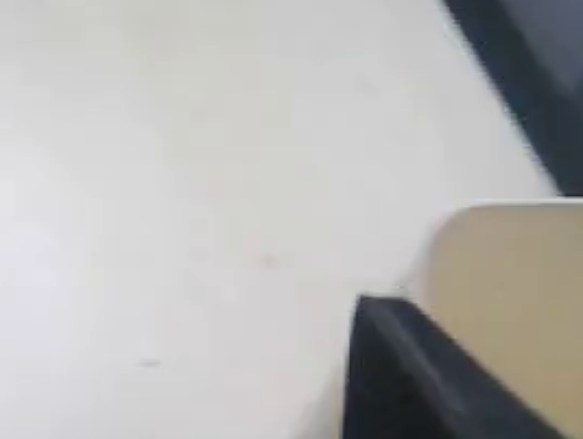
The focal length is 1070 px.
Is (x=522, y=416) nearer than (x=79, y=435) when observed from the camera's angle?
Yes

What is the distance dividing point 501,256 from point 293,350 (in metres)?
0.127

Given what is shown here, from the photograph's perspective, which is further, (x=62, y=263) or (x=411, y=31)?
(x=411, y=31)

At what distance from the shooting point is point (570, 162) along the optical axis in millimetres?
1078

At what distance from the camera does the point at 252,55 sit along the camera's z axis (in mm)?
609

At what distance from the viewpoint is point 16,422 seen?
0.400 metres

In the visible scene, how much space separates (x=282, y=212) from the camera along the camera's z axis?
0.535 meters

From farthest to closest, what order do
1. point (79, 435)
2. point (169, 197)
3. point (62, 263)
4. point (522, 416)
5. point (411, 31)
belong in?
point (411, 31) > point (169, 197) > point (62, 263) > point (79, 435) > point (522, 416)

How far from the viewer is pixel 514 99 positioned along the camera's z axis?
43.95 inches

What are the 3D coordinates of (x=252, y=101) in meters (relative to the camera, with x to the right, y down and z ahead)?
(-0.021, -0.063, 0.582)

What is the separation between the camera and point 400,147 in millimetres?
611

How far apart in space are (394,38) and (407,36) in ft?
0.041

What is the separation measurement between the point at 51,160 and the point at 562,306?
0.227m

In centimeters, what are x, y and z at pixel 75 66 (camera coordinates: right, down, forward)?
(-11.0, -7.7, 53.8)

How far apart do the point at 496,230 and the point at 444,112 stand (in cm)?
29.1

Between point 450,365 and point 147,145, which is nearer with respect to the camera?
point 450,365

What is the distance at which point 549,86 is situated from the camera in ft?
3.815

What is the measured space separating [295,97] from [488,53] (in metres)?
0.603

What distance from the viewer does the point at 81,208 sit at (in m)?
0.479

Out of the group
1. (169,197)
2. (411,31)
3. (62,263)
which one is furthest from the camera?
(411,31)

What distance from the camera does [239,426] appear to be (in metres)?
0.443

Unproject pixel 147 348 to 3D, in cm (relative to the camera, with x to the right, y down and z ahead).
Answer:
(-5.9, 5.3, 44.7)

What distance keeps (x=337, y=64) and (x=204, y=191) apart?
6.25 inches
